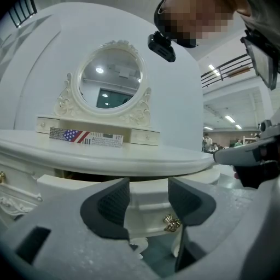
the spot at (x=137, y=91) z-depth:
532 mm
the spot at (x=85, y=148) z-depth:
168 mm
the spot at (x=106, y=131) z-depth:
397 mm
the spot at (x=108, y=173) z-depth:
126 mm
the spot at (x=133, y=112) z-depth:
531 mm
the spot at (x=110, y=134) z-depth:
232 mm
